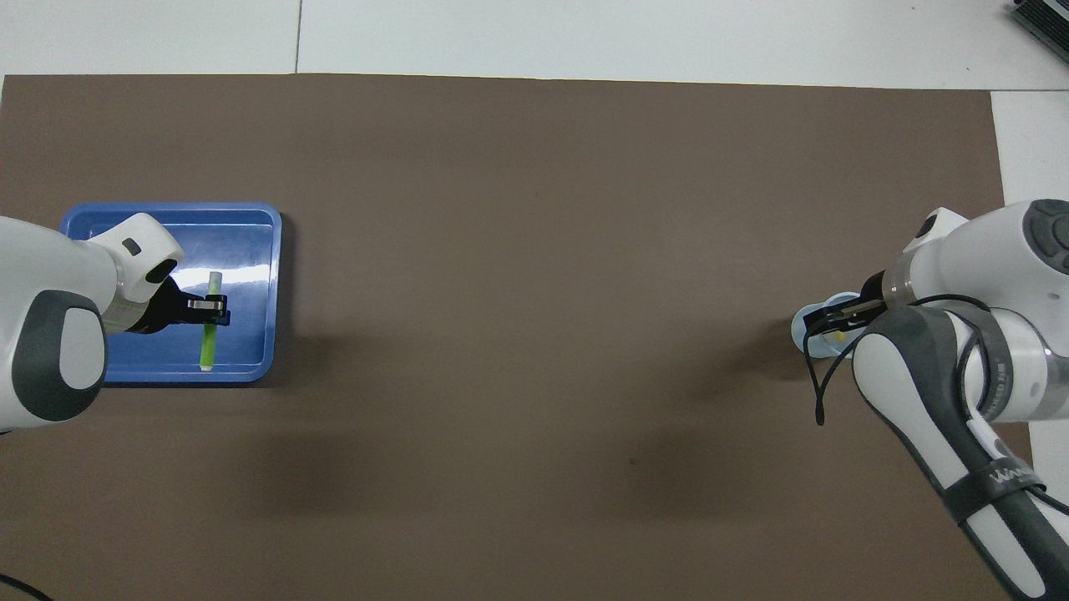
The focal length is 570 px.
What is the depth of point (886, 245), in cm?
89.6
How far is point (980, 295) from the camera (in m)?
0.486
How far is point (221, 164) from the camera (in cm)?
89.9
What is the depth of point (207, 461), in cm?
83.5
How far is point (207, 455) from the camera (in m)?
0.838
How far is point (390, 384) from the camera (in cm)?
86.0
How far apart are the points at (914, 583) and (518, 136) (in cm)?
89.2
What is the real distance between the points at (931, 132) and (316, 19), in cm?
102.0
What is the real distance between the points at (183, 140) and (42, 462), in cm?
52.2
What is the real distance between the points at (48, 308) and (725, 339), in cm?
80.9
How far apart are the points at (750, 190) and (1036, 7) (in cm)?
55.0
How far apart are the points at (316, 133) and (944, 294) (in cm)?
86.6
